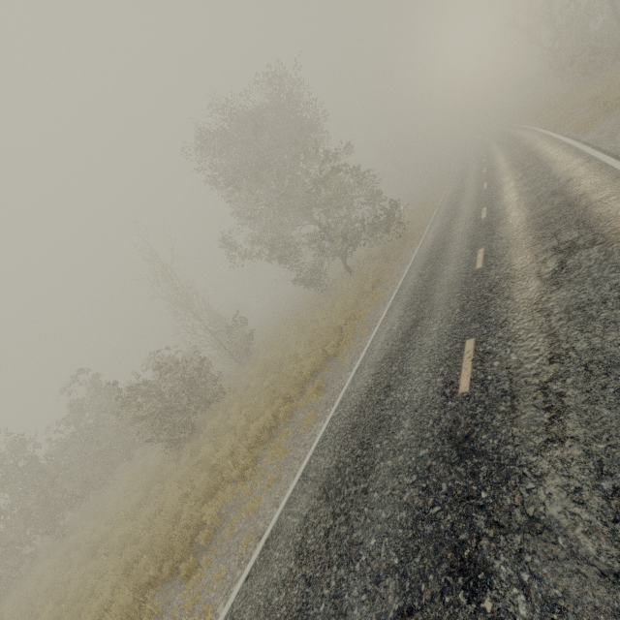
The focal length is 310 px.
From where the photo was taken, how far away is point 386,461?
5023 millimetres

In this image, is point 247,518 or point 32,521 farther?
point 32,521

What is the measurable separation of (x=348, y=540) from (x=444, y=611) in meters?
1.61

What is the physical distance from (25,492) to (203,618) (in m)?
17.5

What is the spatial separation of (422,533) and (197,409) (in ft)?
49.0

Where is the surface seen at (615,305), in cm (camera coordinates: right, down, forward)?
(446, -6, 452)

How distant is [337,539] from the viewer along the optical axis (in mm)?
4430

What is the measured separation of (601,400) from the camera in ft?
11.6

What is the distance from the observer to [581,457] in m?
3.19

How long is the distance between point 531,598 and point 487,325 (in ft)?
14.7

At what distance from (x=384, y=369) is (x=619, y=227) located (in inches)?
216

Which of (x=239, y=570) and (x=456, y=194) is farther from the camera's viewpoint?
(x=456, y=194)

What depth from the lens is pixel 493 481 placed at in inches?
141

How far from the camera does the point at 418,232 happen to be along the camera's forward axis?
20.8 meters

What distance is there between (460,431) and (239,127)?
19.6 metres

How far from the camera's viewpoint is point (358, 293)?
17.3m

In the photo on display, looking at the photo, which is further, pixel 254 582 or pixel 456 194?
pixel 456 194

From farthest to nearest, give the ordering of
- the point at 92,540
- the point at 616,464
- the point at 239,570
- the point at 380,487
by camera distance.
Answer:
the point at 92,540 → the point at 239,570 → the point at 380,487 → the point at 616,464

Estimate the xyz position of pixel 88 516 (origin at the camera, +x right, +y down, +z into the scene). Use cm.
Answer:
(-1170, 1094, 1639)

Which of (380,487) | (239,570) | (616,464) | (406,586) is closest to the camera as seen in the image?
(616,464)

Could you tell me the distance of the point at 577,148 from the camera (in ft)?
39.4

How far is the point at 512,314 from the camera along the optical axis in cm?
595
